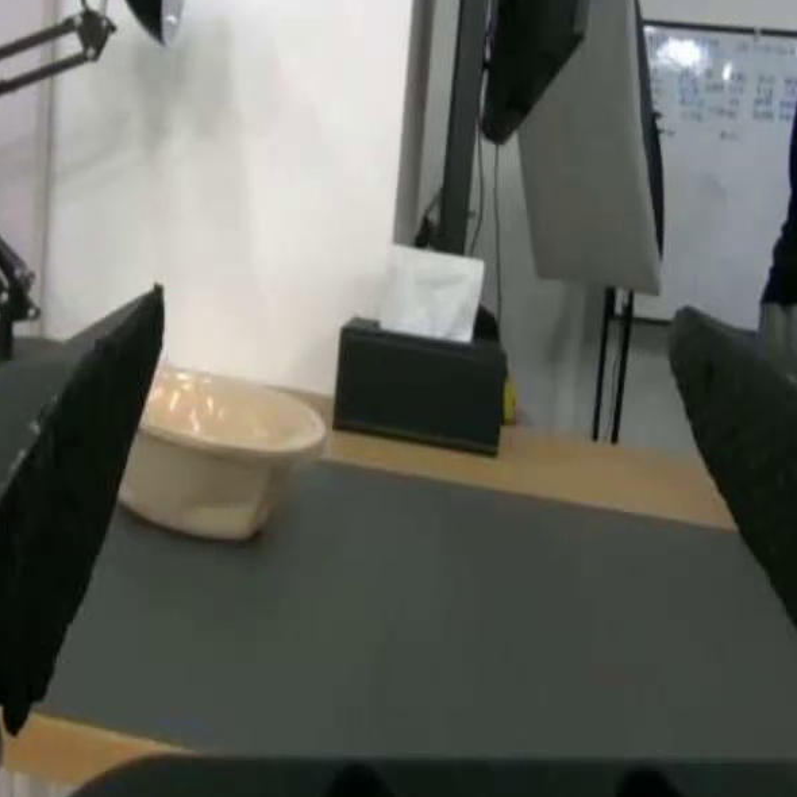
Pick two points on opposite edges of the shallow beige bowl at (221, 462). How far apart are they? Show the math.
Real size ≈ 12.7 cm
Edges: (199, 535), (247, 384)
Size in the image = √((247 - 199)² + (535 - 384)²) = 158 px
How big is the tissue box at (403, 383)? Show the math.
Real size ≈ 19.8 cm
Edges: (338, 372), (503, 400)
Size in the image = √((503 - 338)² + (400 - 372)²) = 167 px
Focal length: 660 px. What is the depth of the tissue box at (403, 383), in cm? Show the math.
Depth = focal length × real size / size in the image = 660 × 19.8 / 167 = 78.3 cm
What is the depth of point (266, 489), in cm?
46.4
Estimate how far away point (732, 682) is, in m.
0.392
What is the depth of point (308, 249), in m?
0.959
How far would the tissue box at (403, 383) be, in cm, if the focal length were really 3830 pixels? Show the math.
Depth = focal length × real size / size in the image = 3830 × 19.8 / 167 = 454.1 cm
